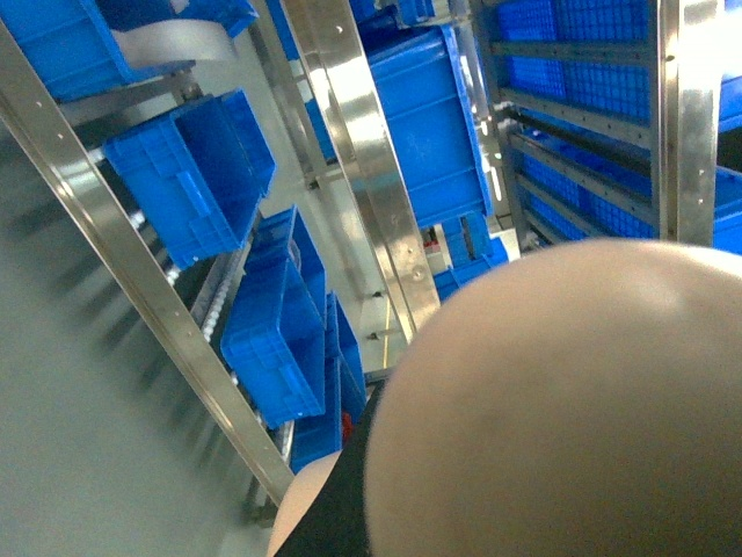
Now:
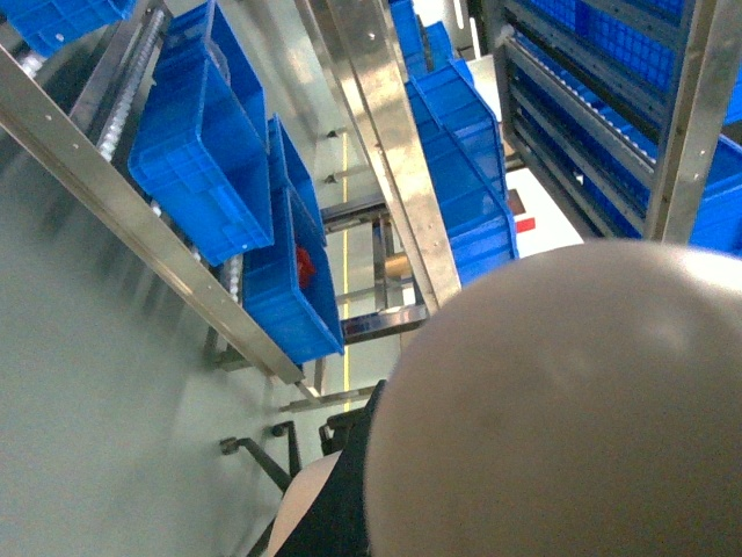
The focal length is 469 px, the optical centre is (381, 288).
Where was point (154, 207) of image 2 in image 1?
[233, 377]
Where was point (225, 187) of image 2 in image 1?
[292, 365]
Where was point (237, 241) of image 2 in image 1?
[294, 409]
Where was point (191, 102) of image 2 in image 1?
[274, 296]
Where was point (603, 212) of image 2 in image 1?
hidden
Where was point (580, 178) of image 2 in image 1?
hidden
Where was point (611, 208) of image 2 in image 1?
hidden
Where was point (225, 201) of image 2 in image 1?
[290, 376]
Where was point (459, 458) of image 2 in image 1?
on the gripper
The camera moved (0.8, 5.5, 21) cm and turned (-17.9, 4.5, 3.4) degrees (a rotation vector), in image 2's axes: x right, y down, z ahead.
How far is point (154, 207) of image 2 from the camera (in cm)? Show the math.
Same point in image 1: (233, 377)
Lens distortion: small
With the camera's turn undone = (233, 377) rotated by (17.9, -4.5, -3.4) degrees = (195, 239)
Shift in x = 195 - 154 = 41 px
Pixels from centre = 195 - 381 = -186 px
Depth = (focal length × move right - pixels from centre × move ahead) / shift = (469 × 0.8 - (-186) × 21) / 41 = (375.2 - (-3906)) / 41 = 4281.2 / 41 = 104.4 cm
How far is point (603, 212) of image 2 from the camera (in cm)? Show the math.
Same point in image 1: hidden, so can't triangulate
Estimated depth ≈ 140.2 cm
